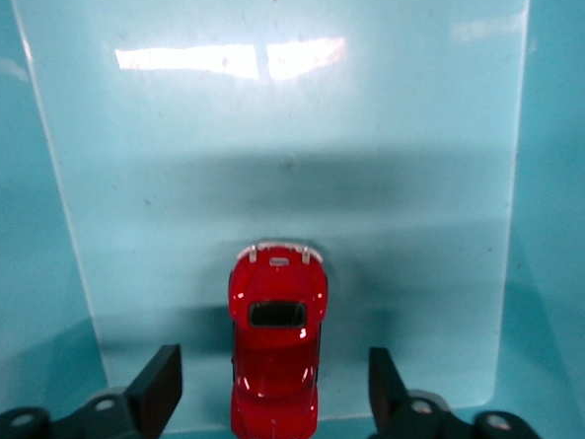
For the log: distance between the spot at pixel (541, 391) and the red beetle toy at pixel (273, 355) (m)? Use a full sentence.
Taking depth into account, the spot at pixel (541, 391) and the red beetle toy at pixel (273, 355) are 0.127 m apart.

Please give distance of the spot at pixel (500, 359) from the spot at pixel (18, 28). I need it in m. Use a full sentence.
The distance from the spot at pixel (500, 359) to the spot at pixel (18, 28) is 0.287 m.

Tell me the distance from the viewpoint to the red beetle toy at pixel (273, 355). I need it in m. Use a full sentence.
From where the picture was taken, the red beetle toy at pixel (273, 355) is about 0.171 m away.

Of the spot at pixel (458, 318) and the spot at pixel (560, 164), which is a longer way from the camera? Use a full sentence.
Between the spot at pixel (458, 318) and the spot at pixel (560, 164), the greater distance from the camera belongs to the spot at pixel (458, 318).

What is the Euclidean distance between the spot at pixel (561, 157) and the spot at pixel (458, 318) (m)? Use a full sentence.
Measured point to point, the spot at pixel (561, 157) and the spot at pixel (458, 318) are 0.098 m apart.

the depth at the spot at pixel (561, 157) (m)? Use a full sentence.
The spot at pixel (561, 157) has a depth from the camera of 0.154 m.

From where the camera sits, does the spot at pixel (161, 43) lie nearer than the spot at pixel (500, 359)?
Yep.

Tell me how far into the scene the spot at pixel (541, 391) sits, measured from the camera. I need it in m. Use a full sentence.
The spot at pixel (541, 391) lies at roughly 0.174 m from the camera.

